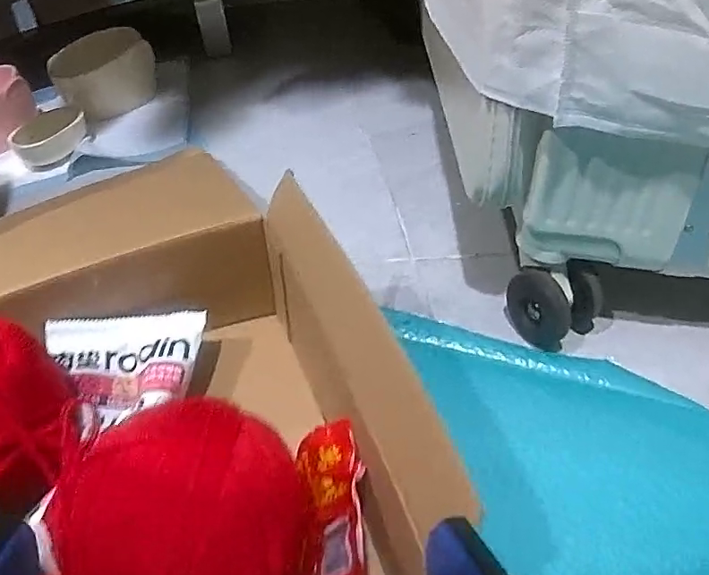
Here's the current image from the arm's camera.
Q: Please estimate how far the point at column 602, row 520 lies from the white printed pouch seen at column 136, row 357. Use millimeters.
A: 294
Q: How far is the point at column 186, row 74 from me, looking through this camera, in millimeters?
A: 737
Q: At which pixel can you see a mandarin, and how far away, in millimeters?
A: not in the image
